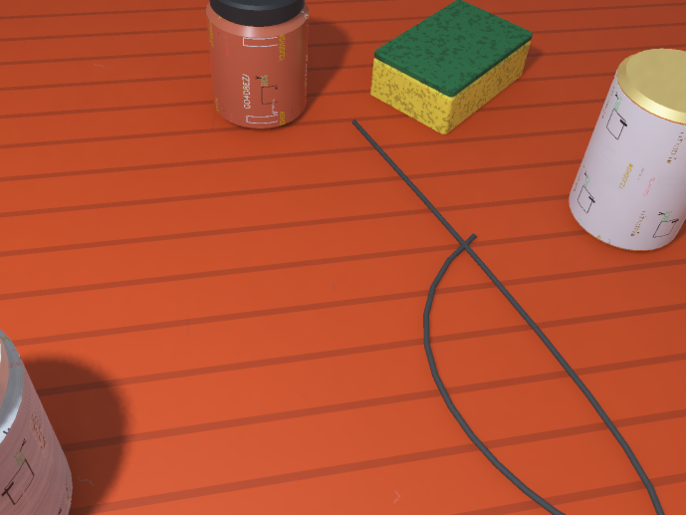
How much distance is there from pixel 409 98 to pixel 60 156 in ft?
0.831

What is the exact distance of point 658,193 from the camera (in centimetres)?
44.6

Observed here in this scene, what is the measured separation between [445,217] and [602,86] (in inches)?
8.56

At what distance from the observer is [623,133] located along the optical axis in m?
0.434

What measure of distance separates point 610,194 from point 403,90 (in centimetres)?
17.6

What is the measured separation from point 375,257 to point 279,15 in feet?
0.553

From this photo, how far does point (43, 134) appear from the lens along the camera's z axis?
0.532 meters

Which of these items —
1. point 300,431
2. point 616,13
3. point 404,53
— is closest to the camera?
point 300,431

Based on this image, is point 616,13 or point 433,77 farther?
point 616,13

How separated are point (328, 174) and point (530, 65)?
0.225 m

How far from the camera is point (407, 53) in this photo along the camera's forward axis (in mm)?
556

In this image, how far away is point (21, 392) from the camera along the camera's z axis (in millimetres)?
285

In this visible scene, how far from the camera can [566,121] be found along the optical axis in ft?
1.898

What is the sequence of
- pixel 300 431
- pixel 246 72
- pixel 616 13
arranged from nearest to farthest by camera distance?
pixel 300 431, pixel 246 72, pixel 616 13

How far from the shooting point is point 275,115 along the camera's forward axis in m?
0.536

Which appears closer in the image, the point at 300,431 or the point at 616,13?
the point at 300,431

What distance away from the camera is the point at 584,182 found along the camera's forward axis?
0.481m

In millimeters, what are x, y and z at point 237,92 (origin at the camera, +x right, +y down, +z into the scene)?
(-74, -115, 521)

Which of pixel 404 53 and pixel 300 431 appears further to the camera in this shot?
pixel 404 53

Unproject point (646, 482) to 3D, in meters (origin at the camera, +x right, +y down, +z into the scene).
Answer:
(0.152, 0.113, 0.377)

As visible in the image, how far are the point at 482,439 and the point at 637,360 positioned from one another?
0.111 meters

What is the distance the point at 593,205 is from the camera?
0.477m

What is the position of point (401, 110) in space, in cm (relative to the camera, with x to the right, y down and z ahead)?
(4.5, -11.3, 57.0)
